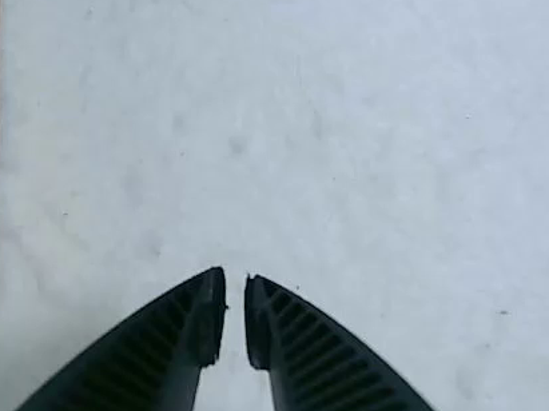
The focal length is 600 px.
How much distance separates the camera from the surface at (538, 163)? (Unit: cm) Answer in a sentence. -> The camera sees the surface at (538, 163) at a depth of 21.2 cm.
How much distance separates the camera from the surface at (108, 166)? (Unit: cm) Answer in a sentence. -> The camera sees the surface at (108, 166) at a depth of 19.7 cm.
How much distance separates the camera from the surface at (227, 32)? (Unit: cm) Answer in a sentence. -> The camera sees the surface at (227, 32) at a depth of 22.8 cm.
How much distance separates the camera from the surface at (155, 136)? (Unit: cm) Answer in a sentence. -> The camera sees the surface at (155, 136) at a depth of 20.4 cm.
